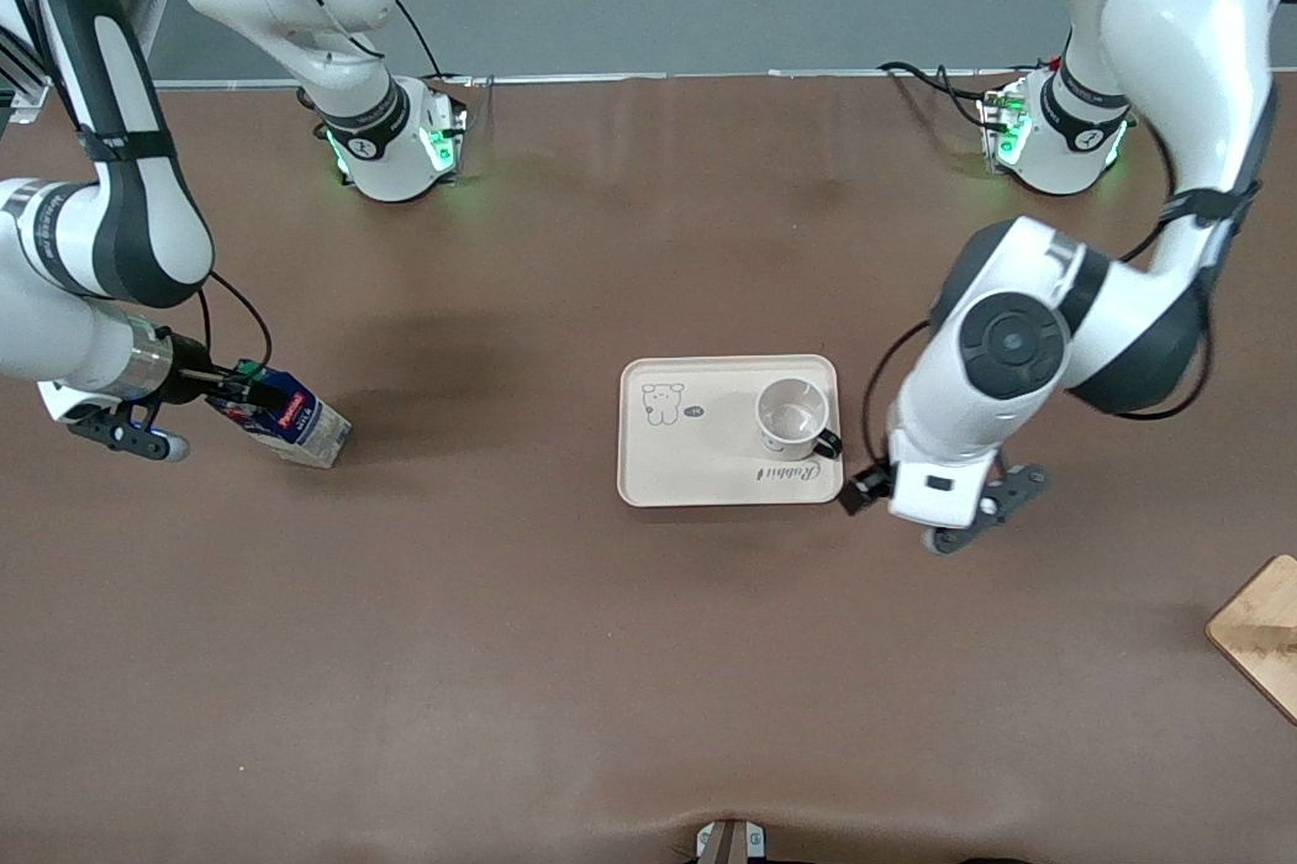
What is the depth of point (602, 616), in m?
1.05
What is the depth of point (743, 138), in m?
1.30
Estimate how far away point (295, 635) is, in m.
1.05
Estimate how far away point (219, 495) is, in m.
1.12
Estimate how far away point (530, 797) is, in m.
0.98
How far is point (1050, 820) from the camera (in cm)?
95.5
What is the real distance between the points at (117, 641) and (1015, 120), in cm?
145.9
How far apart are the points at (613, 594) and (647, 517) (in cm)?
11.0
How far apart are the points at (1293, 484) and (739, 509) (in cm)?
74.9
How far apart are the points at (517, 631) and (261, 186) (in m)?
0.85
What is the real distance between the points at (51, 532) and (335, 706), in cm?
48.3
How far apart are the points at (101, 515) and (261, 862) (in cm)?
52.5
